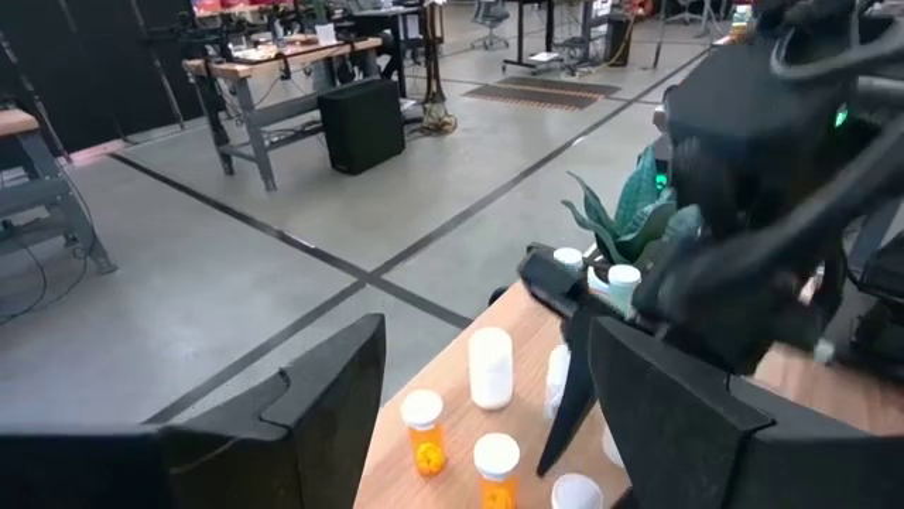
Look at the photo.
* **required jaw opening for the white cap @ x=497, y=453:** 2.6 cm
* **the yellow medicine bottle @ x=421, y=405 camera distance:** 29.5 cm
